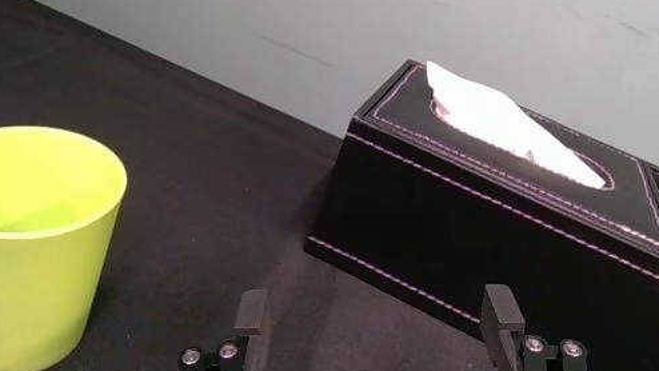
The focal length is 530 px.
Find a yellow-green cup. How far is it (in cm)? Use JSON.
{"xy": [22, 242], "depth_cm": 15.7}
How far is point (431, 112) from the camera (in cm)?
30.6
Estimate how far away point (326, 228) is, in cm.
30.5
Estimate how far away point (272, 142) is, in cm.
41.1
